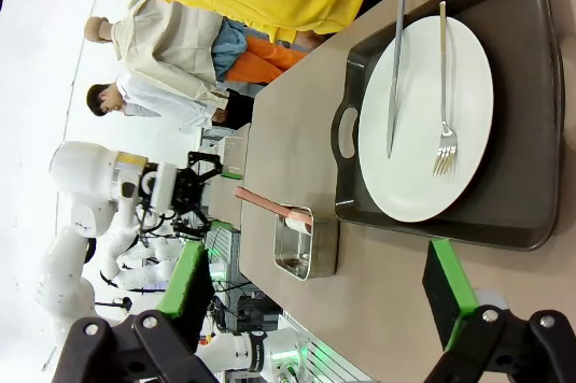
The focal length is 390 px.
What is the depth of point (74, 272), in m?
0.75
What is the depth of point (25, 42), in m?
3.73
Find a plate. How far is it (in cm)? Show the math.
Position in the image: (403, 185)
Edge pixels: (409, 221), (439, 40)
Size in the image = sqrt((439 - 409)**2 + (221 - 40)**2) = 183 px
Actual size ~ 22.6 cm
Distance = focal length * actual size / size in the image = 390 * 22.6 / 183 = 48.2 cm
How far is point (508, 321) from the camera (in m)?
0.10
